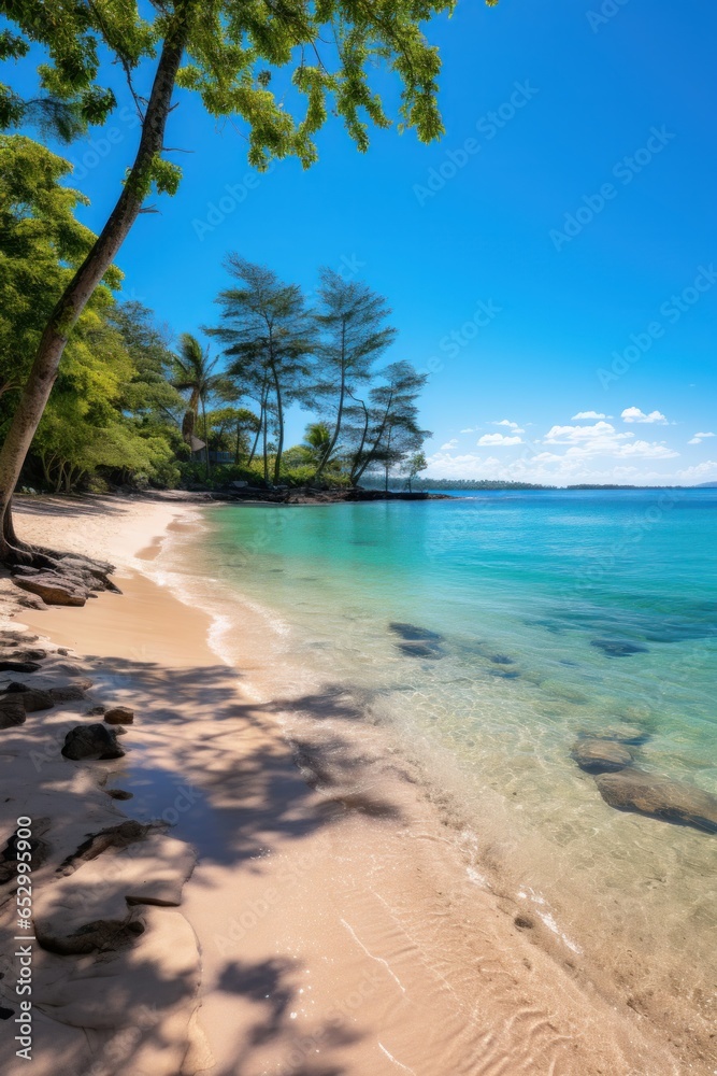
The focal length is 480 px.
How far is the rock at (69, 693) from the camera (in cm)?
367.2
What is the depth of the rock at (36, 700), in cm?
340.2
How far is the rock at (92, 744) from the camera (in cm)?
303.9
